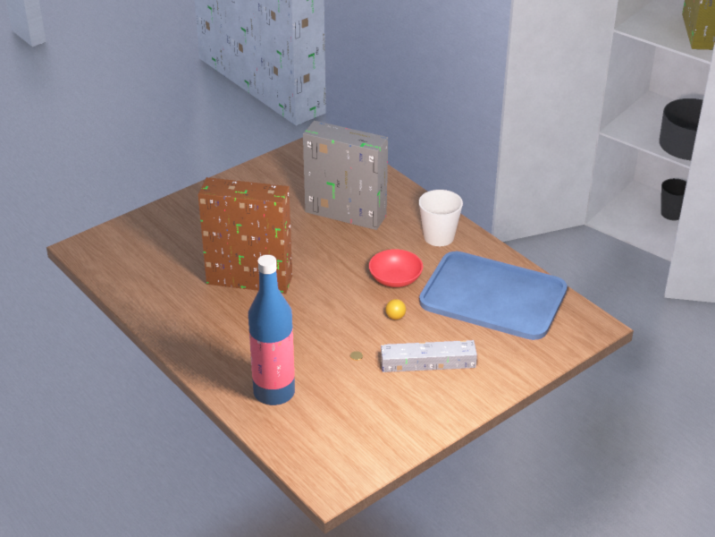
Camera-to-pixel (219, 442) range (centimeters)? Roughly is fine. about 304 cm
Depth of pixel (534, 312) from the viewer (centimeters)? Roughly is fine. about 246 cm
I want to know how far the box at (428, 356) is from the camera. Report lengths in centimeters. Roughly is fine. about 231 cm
